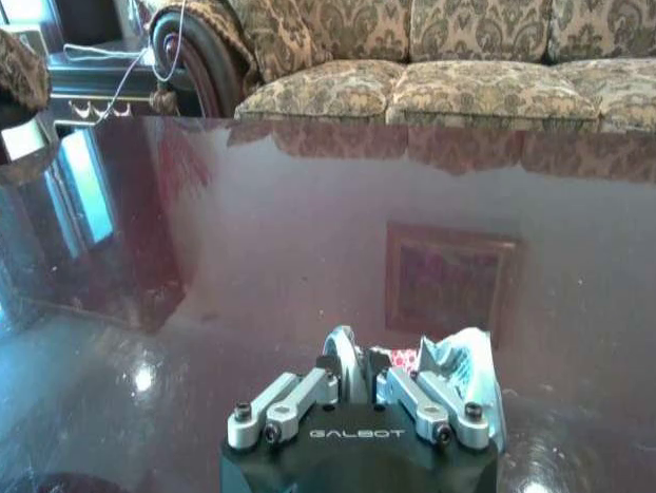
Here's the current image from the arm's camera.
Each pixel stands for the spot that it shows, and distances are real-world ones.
How far is it from the spot at pixel (450, 59) over to the spot at pixel (72, 223)? -> Around 142.9 centimetres
Distance of the spot at pixel (72, 223) from the lens? -> Around 48.9 centimetres
What's the z-distance of the spot at pixel (445, 268) from the camera? -> Around 37.6 centimetres
Which of the spot at pixel (438, 202) and the spot at pixel (263, 36) is at the greater distance from the camera? -> The spot at pixel (263, 36)
Does the spot at pixel (159, 367) or the spot at pixel (217, 105) sit farther from the camera? -> The spot at pixel (217, 105)
What's the range from the camera to the spot at pixel (450, 59)? -> Around 145.6 centimetres
